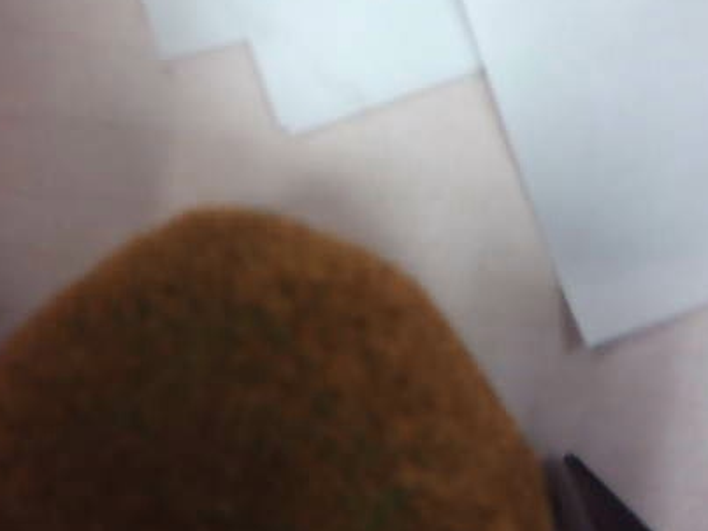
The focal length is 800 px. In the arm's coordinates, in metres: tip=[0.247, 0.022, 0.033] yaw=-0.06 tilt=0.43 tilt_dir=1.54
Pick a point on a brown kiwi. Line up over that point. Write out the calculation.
Brown kiwi: pixel (220, 405)
Spot straight below the gripper: (244, 466)
Error right in the picture ≈ -0.003 m
Error up in the picture ≈ 0.008 m
Picture right, in the arm's axes = (cos(yaw), sin(yaw)) = (cos(-0.06), sin(-0.06)) = (0.998, -0.060)
Picture up, in the arm's axes = (-sin(yaw), cos(yaw)) = (0.060, 0.998)
Move = error right * picture right + error up * picture up = -0.003 * (0.998, -0.060) + 0.008 * (0.060, 0.998) = (-0.003, 0.008) m
Target = tip + move = (0.247, 0.022) + (-0.003, 0.008) = (0.244, 0.030) m
Distance to move = sqrt((-0.003)^2 + 0.008^2) = 0.009 m
Lined up before the move (within 0.02 m)? 0.009 < 0.02, so yes
